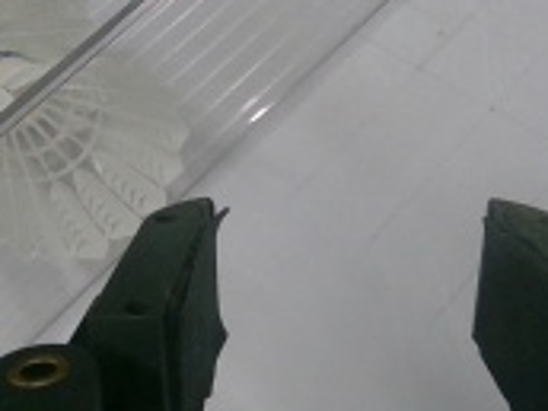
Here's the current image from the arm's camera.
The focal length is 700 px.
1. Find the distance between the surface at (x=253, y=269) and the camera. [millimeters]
around 212 millimeters
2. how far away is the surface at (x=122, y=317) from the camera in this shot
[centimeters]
around 7 centimeters
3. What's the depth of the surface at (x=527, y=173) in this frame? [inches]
around 8 inches
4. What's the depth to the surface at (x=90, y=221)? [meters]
around 0.23 meters
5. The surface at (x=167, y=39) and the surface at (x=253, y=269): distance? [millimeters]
around 104 millimeters
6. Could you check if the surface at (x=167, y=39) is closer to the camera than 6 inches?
nope
